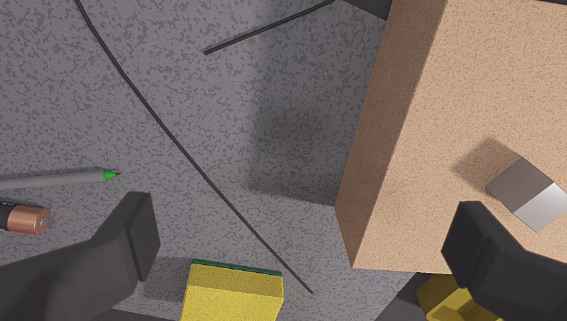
<question>The box at pixel 454,127 — depth (m)? Round it. Tell me briefly.</question>
<answer>Maybe 0.23m.</answer>
<question>What's the depth to the point at 444,83 (m)? Round it. Tell me briefly.</question>
<answer>About 0.21m.</answer>
<question>How much distance separates the camera from the pen at pixel 56,179 (m)? Round it. Tell me briefly.</question>
<answer>Around 0.32m.</answer>
<question>Depth estimate for the battery at pixel 23,219, please. Measure in m. Round it. Tell me briefly.</question>
<answer>It's 0.33m away.</answer>
<question>How far away does the cube at pixel 529,194 sit from the point where this was shot (m)? Round it. Tell me briefly.</question>
<answer>Close to 0.23m.</answer>
<question>Find the depth of the sponge at pixel 231,293. Measure in m. Round it. Tell me briefly.</question>
<answer>Depth: 0.37m.</answer>
<question>Tell which is farther away: the point at 434,313 or the point at 124,160. Tell me briefly.</question>
<answer>Looks like the point at 434,313.</answer>
